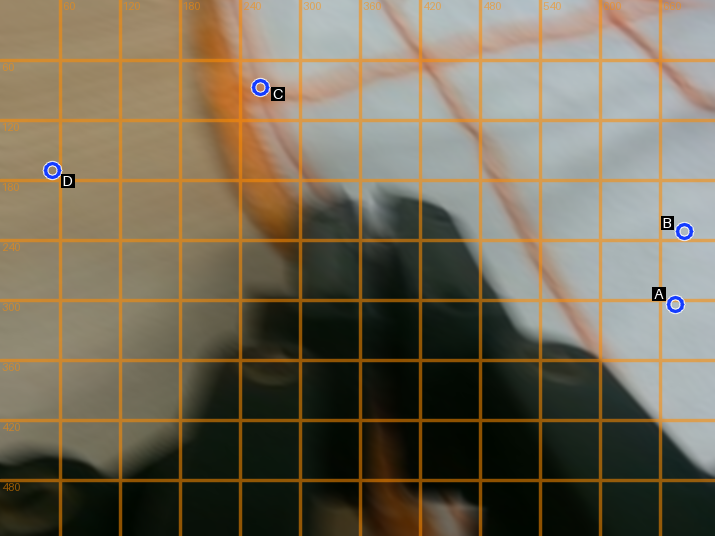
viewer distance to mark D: 12 centimeters
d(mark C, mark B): 8 centimeters
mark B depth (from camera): 13 centimeters
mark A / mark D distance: 11 centimeters
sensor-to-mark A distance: 13 centimeters
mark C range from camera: 13 centimeters
